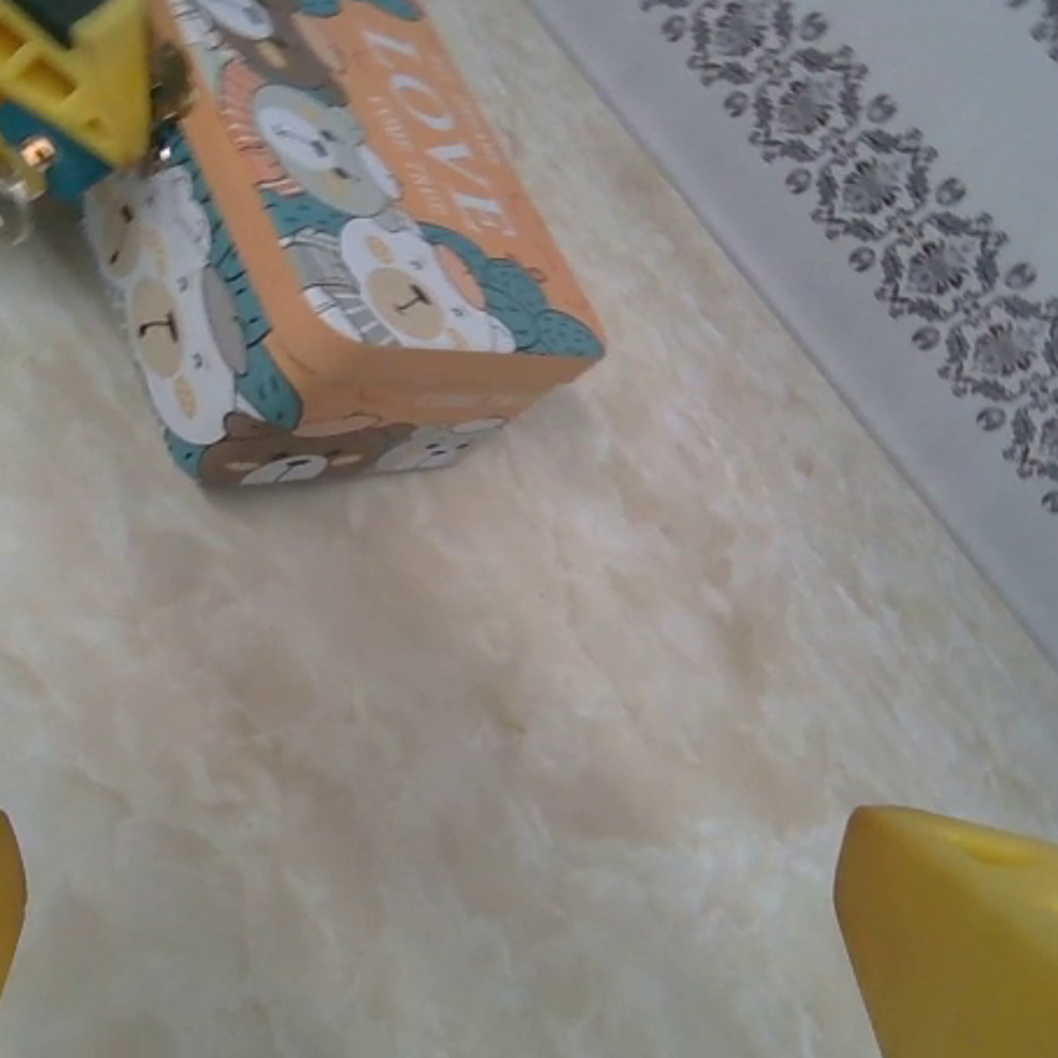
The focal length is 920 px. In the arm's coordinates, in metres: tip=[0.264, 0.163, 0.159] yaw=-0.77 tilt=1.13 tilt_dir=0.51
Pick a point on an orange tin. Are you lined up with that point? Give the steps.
Orange tin: pixel (345, 289)
Where the gripper would land if lowered straight down: (81, 999)
Gap right in the picture ≈ 0.012 m
Gap up in the picture ≈ 0.145 m
Picture right, in the arm's axes = (cos(yaw), sin(yaw)) = (cos(-0.77), sin(-0.77)) = (0.718, -0.696)
Picture up, in the arm's axes = (-sin(yaw), cos(yaw)) = (0.696, 0.718)
Move = gap right × picture right + gap up × picture up = 0.012 × (0.718, -0.696) + 0.145 × (0.696, 0.718) = (0.110, 0.096) m
New position = tip + move = (0.264, 0.163) + (0.110, 0.096) = (0.374, 0.259) m
Length of the move = √(0.110² + 0.096²) = 0.146 m
Lined up (within 0.02 m)? 0.146 ≥ 0.02, so no
